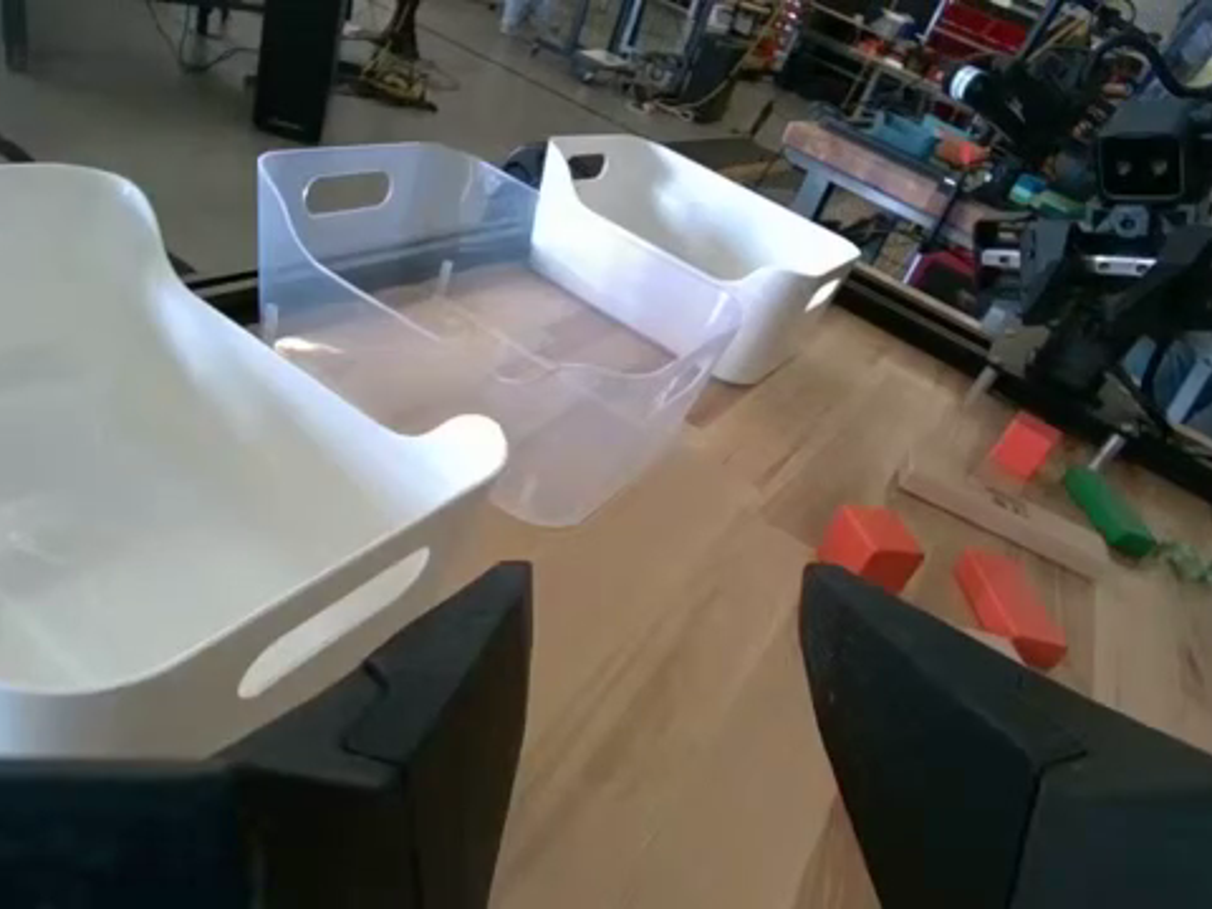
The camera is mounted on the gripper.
[request] If this picture were projected onto a translucent screen, which side would the red block at (1008, 607) be on for someone watching from behind it: left or right?
[reply] left
[request] Which way should the camera turn, right or left, for the red block at (1008, 607) to still be visible after whatever is at the centre of the current view has left the frame?
[reply] right
